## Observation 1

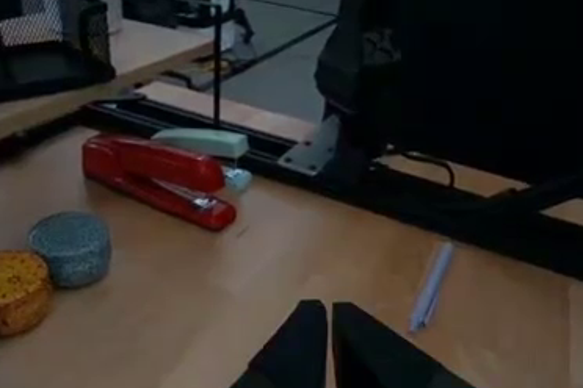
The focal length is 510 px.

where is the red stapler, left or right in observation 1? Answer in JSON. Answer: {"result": "left"}
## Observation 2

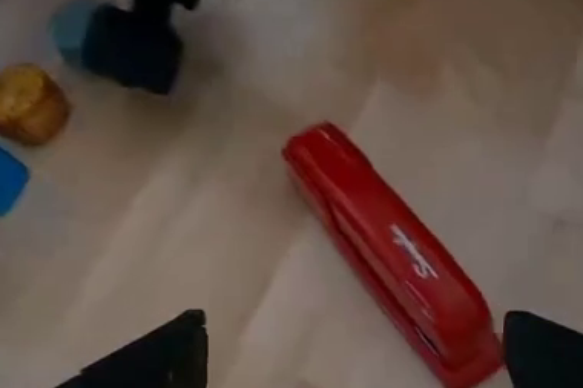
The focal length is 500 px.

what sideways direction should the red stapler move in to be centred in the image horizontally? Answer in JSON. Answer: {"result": "left"}
